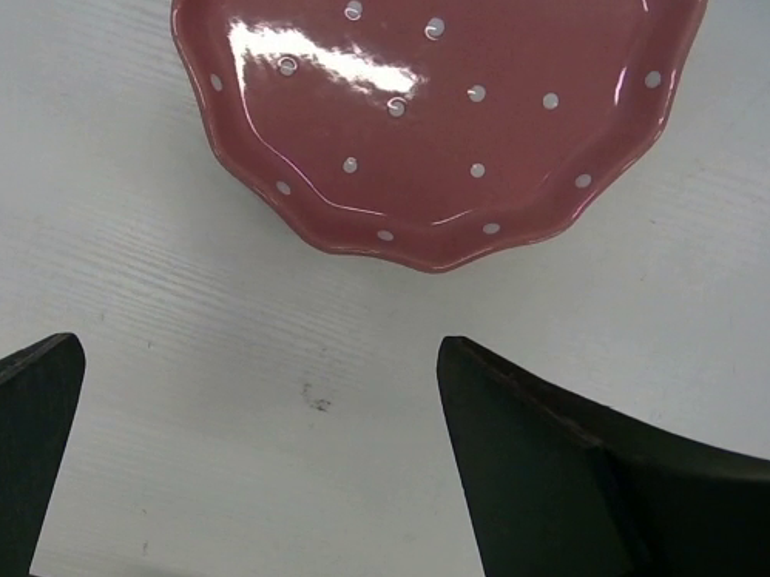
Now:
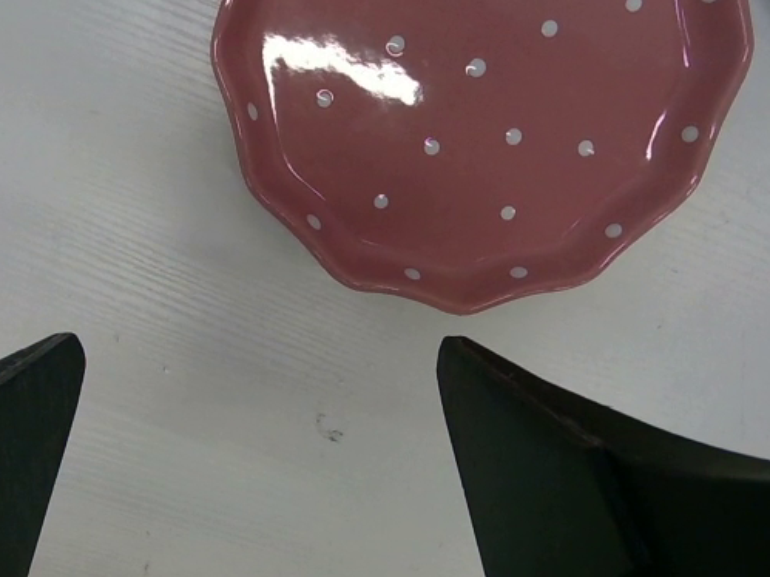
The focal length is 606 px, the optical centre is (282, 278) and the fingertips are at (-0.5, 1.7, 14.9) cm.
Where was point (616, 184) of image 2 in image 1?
[583, 134]
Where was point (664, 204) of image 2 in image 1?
[632, 151]
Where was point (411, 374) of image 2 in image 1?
[394, 340]
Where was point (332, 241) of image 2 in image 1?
[303, 206]
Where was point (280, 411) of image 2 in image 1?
[266, 383]
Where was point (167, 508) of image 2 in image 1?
[162, 485]
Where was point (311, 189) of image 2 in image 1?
[279, 156]
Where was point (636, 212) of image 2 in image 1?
[605, 160]
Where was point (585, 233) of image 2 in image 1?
[556, 185]
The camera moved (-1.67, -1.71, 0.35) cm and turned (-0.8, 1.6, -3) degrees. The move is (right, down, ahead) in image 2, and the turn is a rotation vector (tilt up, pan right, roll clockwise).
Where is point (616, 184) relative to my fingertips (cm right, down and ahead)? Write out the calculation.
In image 1: (583, 134)
Lens distortion: small
With the camera's turn undone = (583, 134) rotated by (0.8, -1.6, 3) degrees = (570, 142)
Parallax in x = 570 - 616 = -46 px
Pixels from centre = 570 - 282 = 288 px
Depth = (focal length · move right - pixels from centre · move ahead) / parallax = (606 · (-1.67) - 288 · 0.35) / (-46) = (-1012.02 - 100.8) / (-46) = -1112.82 / (-46) = 24.2 cm
Right of the camera ≈ 13.6 cm
Down from the camera ≈ -3.8 cm
From the fingertips = (right, down, depth) - fingertips = (13.6, -3.8, 24.2) - (-0.5, 1.7, 14.9) = (14.1, -5.5, 9.3) cm
Between the fingers? no
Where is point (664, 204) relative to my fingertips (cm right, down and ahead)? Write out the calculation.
In image 1: (632, 151)
Lens distortion: small
With the camera's turn undone = (632, 151) rotated by (0.8, -1.6, 3) degrees = (617, 162)
Parallax in x = 617 - 664 = -47 px
Pixels from centre = 617 - 282 = 335 px
Depth = (focal length · move right - pixels from centre · move ahead) / parallax = (606 · (-1.67) - 335 · 0.35) / (-47) = (-1012.02 - 117.25) / (-47) = -1129.27 / (-47) = 24.0 cm
Right of the camera ≈ 15.3 cm
Down from the camera ≈ -3.0 cm
From the fingertips = (right, down, depth) - fingertips = (15.3, -3.0, 24.0) - (-0.5, 1.7, 14.9) = (15.8, -4.7, 9.1) cm
Between the fingers? no
